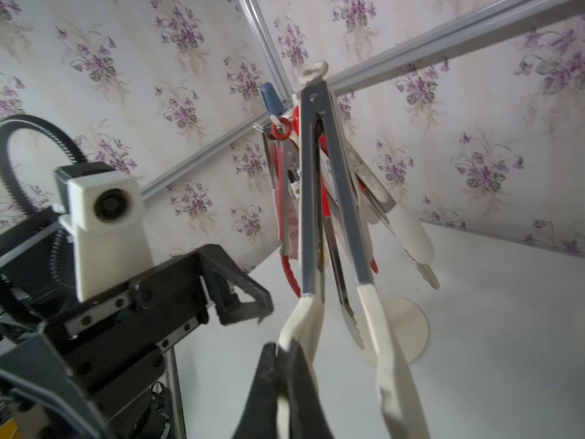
Along the camera's viewing axis, the spot at pixel (39, 390) is 126 millimetres out.
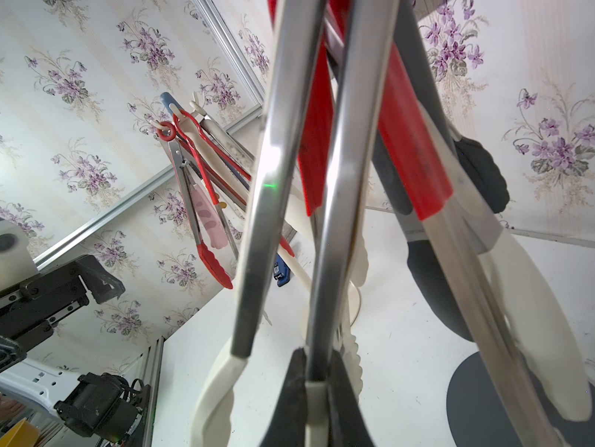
Along the camera's viewing axis, the spot at pixel (195, 54) is 815 millimetres out.
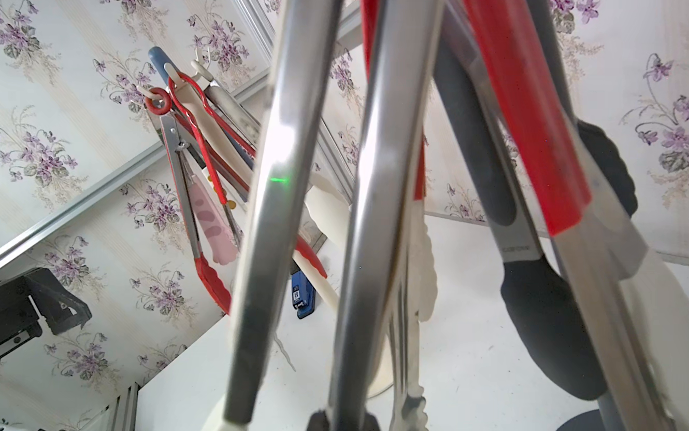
Along the camera's viewing axis, the spot at pixel (166, 395) is 716 millimetres out.
